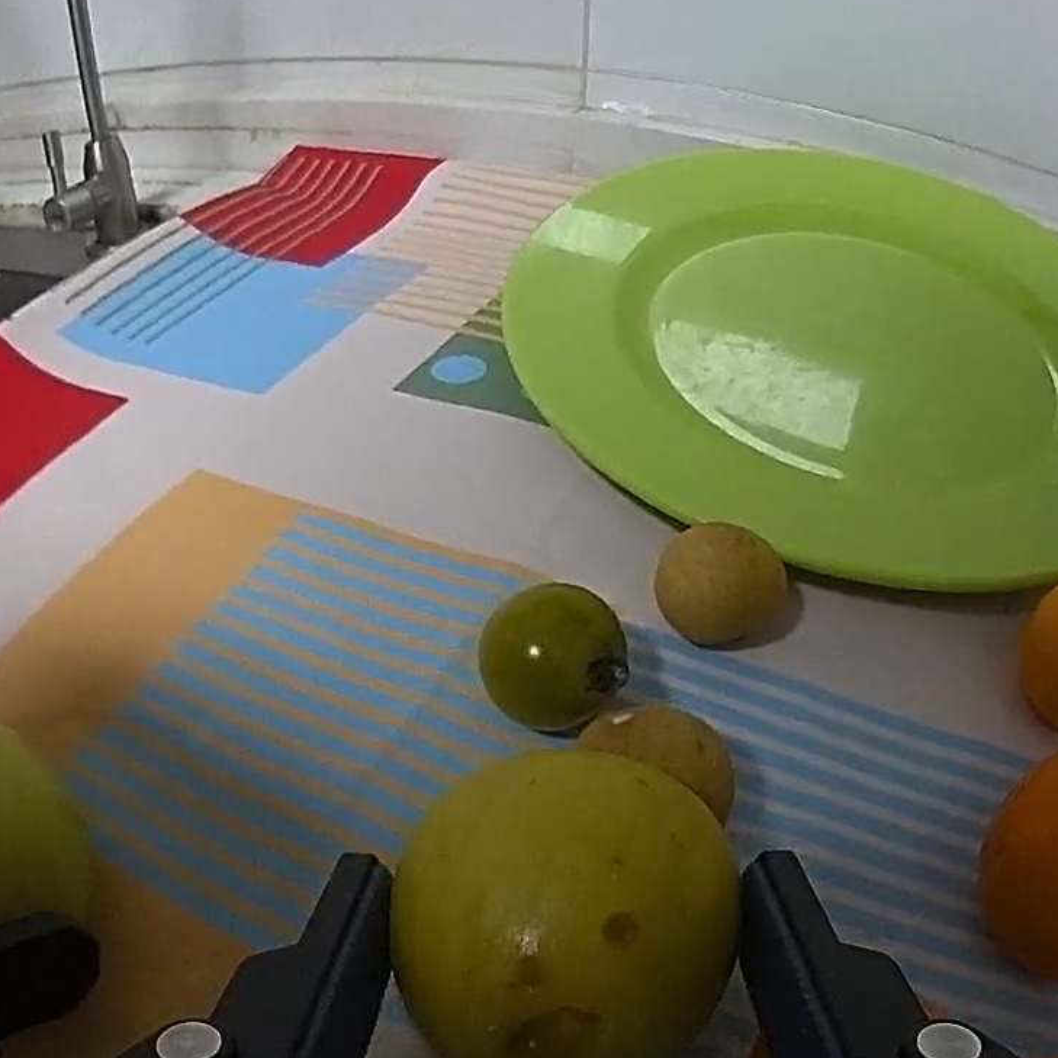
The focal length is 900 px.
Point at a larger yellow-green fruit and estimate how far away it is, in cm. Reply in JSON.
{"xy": [565, 893], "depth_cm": 10.1}
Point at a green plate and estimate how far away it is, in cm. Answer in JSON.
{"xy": [862, 363], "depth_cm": 26.3}
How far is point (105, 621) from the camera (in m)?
0.19
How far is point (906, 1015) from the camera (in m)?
0.08
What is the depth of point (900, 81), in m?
0.29
